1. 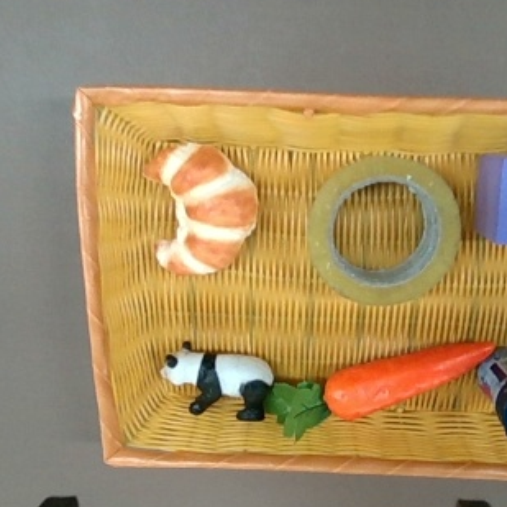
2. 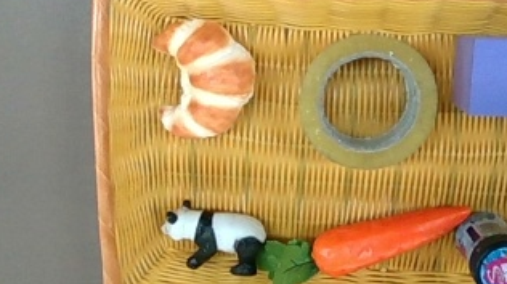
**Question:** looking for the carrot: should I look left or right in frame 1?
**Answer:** right

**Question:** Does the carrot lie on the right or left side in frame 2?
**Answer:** right

